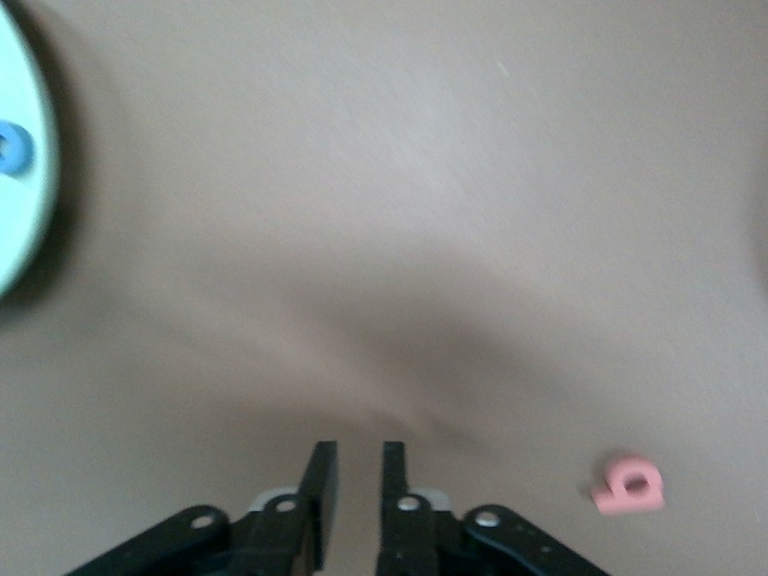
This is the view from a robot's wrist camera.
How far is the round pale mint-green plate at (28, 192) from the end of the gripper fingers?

around 0.207 m

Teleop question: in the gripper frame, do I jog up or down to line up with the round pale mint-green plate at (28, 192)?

up

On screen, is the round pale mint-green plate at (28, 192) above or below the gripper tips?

above

